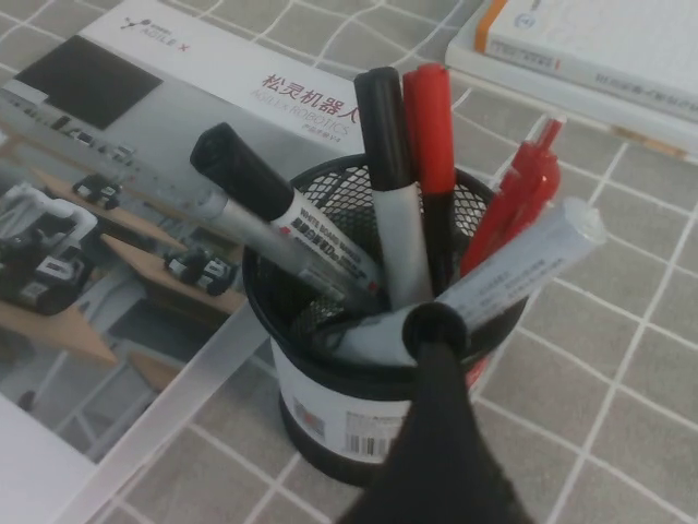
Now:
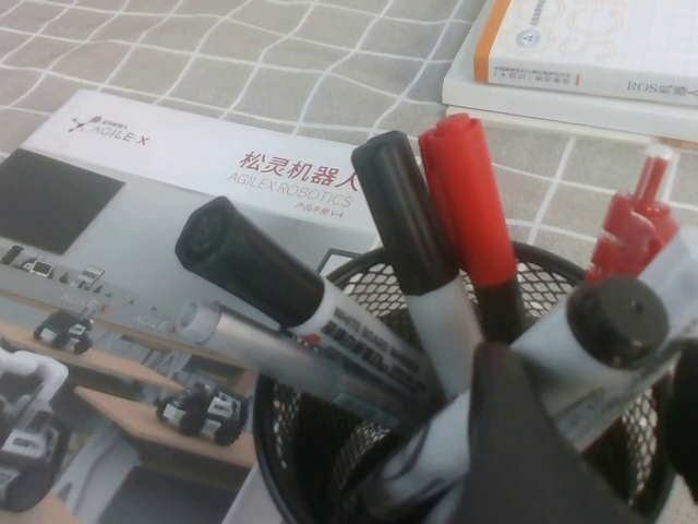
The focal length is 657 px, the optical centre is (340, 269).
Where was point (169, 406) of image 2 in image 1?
[174, 261]
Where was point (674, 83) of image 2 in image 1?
[633, 82]
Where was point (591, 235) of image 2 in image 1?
hidden
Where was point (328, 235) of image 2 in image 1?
[325, 154]
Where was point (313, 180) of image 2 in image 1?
[321, 108]
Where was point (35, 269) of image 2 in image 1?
[79, 137]
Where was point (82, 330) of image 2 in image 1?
[112, 192]
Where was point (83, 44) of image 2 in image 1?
out of view
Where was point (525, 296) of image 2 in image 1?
[455, 210]
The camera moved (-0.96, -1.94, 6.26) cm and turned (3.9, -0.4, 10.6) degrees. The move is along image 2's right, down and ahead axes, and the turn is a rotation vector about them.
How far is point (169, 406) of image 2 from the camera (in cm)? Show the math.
In image 1: (174, 261)
Lens distortion: small
Corrected for the turn = (174, 261) rotated by (-3.9, 0.4, -10.6) degrees = (184, 336)
Shift in y = 336 − 406 = -70 px
Pixels from centre = 336 − 269 = 67 px
Depth = (focal length × move down − pixels from centre × move ahead) / shift = (657 × (-1.94) − 67 × 6.26) / (-70) = (-1274.58 − 419.42) / (-70) = -1694 / (-70) = 24.2 cm
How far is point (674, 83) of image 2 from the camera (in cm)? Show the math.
In image 1: (633, 82)
Lens distortion: small
Corrected for the turn = (633, 82) rotated by (-3.9, 0.4, -10.6) degrees = (598, 79)
Shift in x = 598 − 674 = -76 px
Pixels from centre = 598 − 340 = 258 px
Depth = (focal length × move right − pixels from centre × move ahead) / shift = (657 × (-0.96) − 258 × 6.26) / (-76) = (-630.72 − 1615.08) / (-76) = -2245.8 / (-76) = 29.6 cm
